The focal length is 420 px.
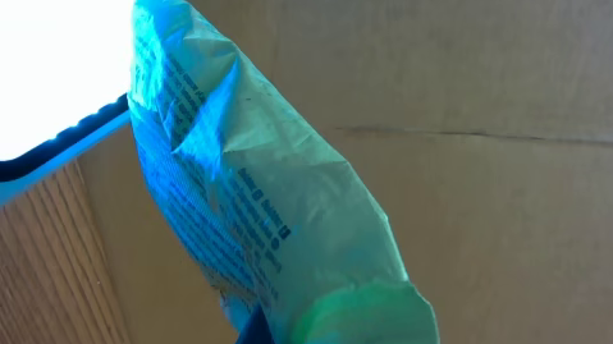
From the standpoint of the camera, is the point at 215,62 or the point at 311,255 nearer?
the point at 311,255

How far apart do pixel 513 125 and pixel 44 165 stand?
0.789 feet

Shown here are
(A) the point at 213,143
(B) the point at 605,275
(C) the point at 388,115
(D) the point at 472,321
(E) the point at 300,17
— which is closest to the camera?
(A) the point at 213,143

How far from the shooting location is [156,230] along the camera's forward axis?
0.30 m

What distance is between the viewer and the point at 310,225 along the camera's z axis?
8.0cm

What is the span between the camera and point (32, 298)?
22.0cm

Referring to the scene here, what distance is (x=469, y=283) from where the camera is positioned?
0.31 metres

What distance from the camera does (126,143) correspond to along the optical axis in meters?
0.28

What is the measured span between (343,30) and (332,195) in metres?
0.17

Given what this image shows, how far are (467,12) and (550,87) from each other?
67 mm

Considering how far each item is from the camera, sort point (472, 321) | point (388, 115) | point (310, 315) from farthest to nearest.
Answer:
point (472, 321) > point (388, 115) > point (310, 315)

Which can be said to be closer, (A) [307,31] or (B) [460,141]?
(A) [307,31]

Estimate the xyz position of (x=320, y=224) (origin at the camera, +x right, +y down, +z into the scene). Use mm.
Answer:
(3, 10, 80)

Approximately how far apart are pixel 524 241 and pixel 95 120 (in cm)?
27.5

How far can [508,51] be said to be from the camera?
0.23 meters

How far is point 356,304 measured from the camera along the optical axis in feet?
0.24

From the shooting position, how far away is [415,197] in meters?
0.28

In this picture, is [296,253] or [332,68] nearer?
[296,253]

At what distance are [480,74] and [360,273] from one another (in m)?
0.20

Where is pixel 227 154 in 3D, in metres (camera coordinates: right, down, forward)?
(-0.017, -0.004, 0.091)

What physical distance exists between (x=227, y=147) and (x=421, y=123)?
0.18 metres

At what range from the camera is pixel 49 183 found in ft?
0.75

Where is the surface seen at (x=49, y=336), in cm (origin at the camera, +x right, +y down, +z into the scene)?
(-14.8, 9.5, 23.4)
